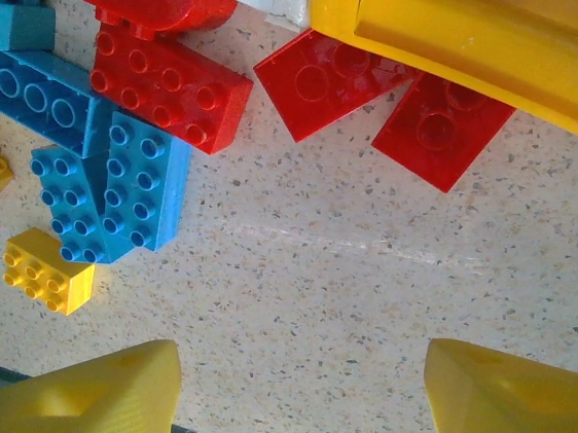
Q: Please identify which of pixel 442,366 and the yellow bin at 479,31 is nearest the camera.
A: pixel 442,366
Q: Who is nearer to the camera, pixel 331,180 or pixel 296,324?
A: pixel 331,180
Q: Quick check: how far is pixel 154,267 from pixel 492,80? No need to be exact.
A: 19cm
